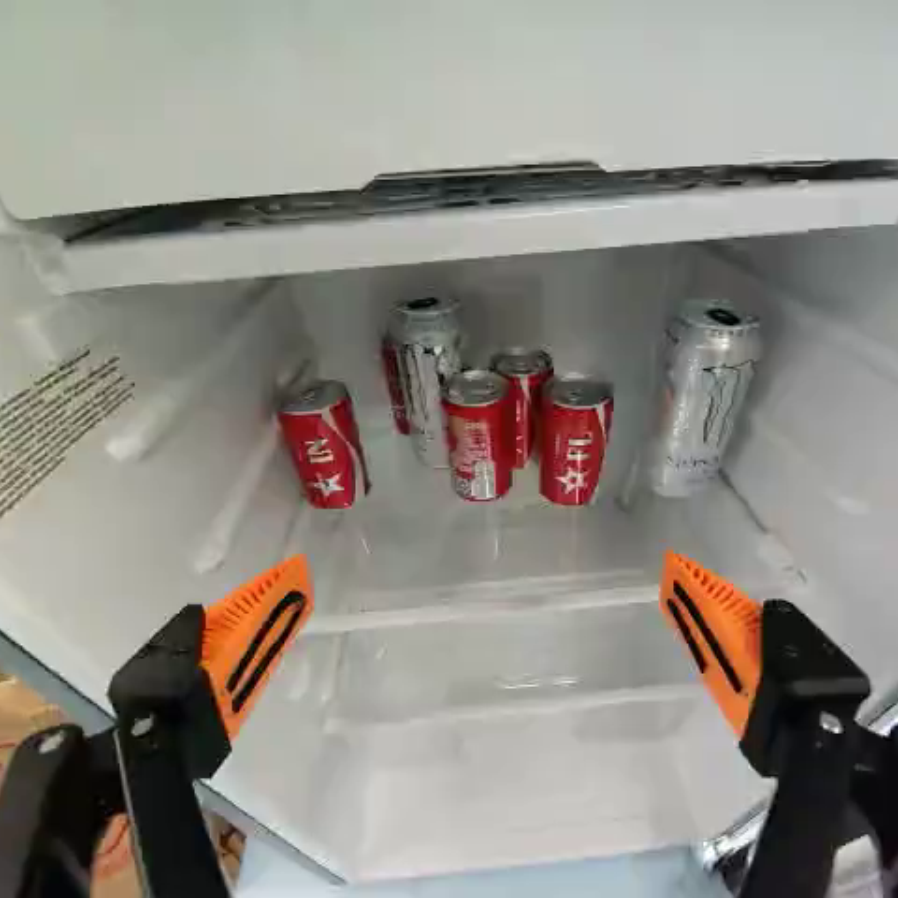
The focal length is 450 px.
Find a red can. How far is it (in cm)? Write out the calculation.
Location: (324, 442)
Edge pixels: (307, 384), (341, 507)
Apparent size = sqrt((341 - 307)^2 + (507 - 384)^2) = 128 px
Physical size ≈ 10.8 cm
Depth = focal length * physical size / apparent size = 450 * 10.8 / 128 = 38.0 cm
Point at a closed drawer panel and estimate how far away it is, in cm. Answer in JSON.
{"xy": [483, 94], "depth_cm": 13.9}
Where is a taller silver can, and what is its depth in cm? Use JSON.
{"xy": [700, 399], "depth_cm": 32.5}
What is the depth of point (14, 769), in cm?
9.3
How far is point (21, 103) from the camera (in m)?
0.13
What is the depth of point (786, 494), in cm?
33.1
